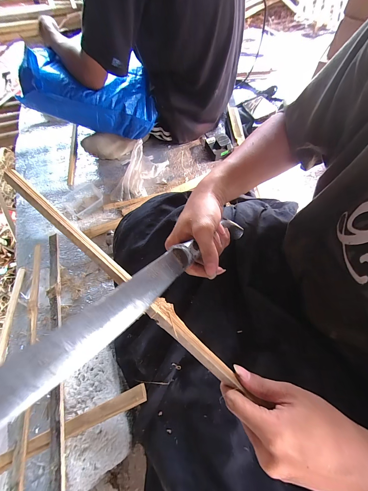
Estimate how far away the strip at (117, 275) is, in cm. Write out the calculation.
Edges: (6, 169), (239, 383)
Real size: about 35.9 cm
Apparent size = sqrt((239 - 6)^2 + (383 - 169)^2) = 316 px
Focal length: about 210 px
Depth = focal length * real size / apparent size = 210 * 35.9 / 316 = 23.9 cm
